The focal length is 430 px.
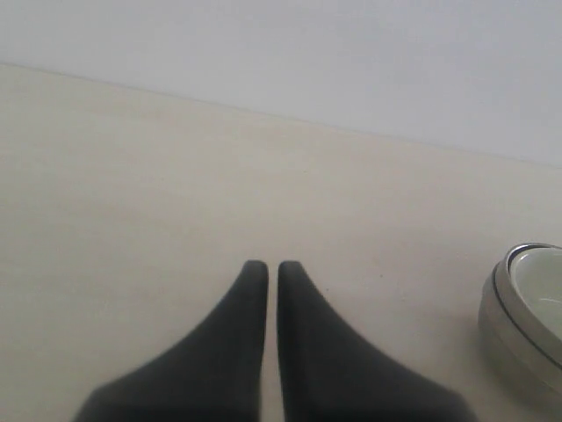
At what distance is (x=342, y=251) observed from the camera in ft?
1.417

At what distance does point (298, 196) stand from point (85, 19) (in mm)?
377

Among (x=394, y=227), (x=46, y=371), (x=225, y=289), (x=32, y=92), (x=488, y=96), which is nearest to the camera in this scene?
(x=46, y=371)

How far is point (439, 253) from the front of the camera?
0.466 meters

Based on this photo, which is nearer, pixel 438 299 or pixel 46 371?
pixel 46 371

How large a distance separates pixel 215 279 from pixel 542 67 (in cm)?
58.4

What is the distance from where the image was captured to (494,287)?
0.333 metres

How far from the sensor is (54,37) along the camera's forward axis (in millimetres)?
598

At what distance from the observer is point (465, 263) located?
1.512 ft

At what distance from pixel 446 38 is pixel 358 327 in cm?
45.3

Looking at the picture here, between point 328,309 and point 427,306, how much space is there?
34.0 cm

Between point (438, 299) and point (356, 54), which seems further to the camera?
point (356, 54)

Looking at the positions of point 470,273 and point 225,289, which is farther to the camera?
point 470,273

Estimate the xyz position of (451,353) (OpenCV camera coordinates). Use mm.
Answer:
(139, 131, 353)

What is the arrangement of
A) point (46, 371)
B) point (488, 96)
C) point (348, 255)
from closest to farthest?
point (46, 371) → point (348, 255) → point (488, 96)

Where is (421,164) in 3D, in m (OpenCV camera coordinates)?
(0.210, -0.040, 0.644)

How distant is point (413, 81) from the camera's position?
0.658 m

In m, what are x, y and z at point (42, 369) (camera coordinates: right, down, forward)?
(-0.147, 0.111, 0.272)

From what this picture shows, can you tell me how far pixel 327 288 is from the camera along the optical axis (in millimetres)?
384

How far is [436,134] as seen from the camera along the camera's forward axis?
0.720 metres

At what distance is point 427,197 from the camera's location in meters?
0.565

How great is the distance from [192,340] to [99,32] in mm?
623

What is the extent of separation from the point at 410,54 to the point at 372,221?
0.938 feet
